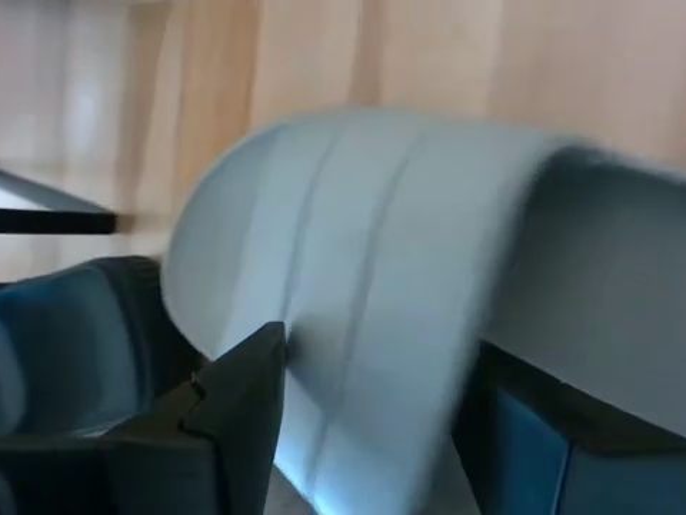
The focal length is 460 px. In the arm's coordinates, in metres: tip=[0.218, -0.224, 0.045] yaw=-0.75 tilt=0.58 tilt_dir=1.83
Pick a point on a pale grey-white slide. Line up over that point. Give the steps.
Pale grey-white slide: pixel (429, 288)
Spot straight below the gripper: (361, 342)
Offset right in the image ≈ 0.020 m
Offset up in the image ≈ 0.016 m
Image right, in the arm's axes = (cos(yaw), sin(yaw)) = (cos(-0.75), sin(-0.75)) = (0.732, -0.682)
Image up, in the arm's axes = (-sin(yaw), cos(yaw)) = (0.682, 0.732)
Move = offset right · image right + offset up · image up = 0.020 · (0.732, -0.682) + 0.016 · (0.682, 0.732) = (0.026, -0.002) m
New position = tip + move = (0.218, -0.224) + (0.026, -0.002) = (0.244, -0.226) m
Length of the move = √(0.026² + (-0.002)²) = 0.026 m
Lined up to begin with (within 0.02 m)? 0.026 ≥ 0.02, so no
